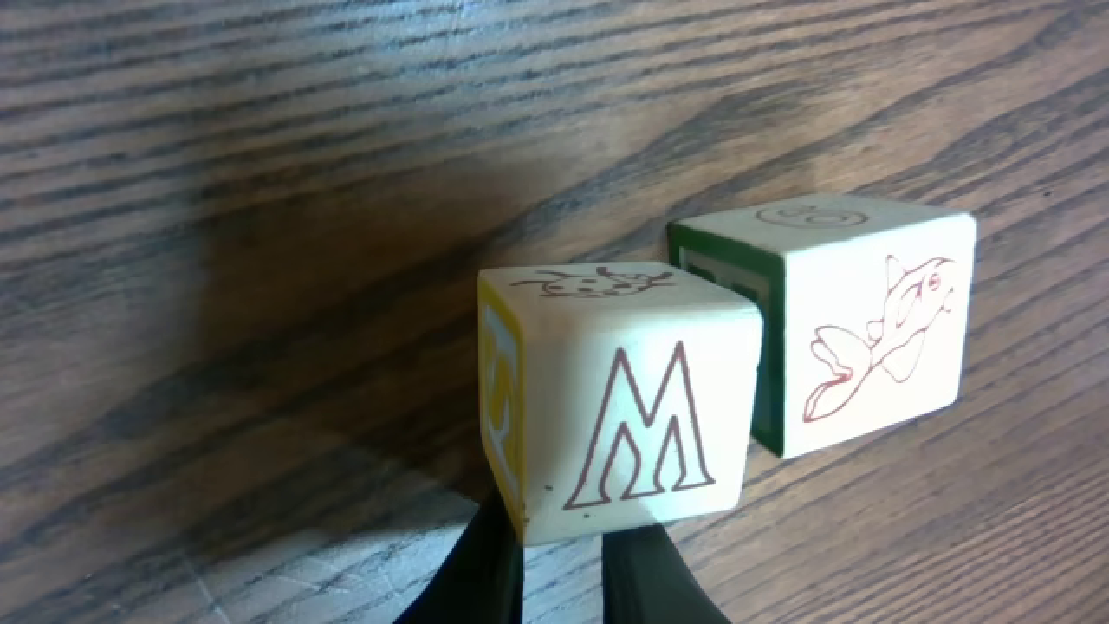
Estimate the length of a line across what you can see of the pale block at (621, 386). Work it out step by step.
Physical size ≈ 3.6 cm
Edge pixels: (616, 264), (628, 528)
Size in the image = √((628 − 616)² + (528 − 264)²) = 264 px
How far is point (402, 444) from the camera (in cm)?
9.2
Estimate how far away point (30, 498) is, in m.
0.077
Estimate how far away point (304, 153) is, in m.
0.075
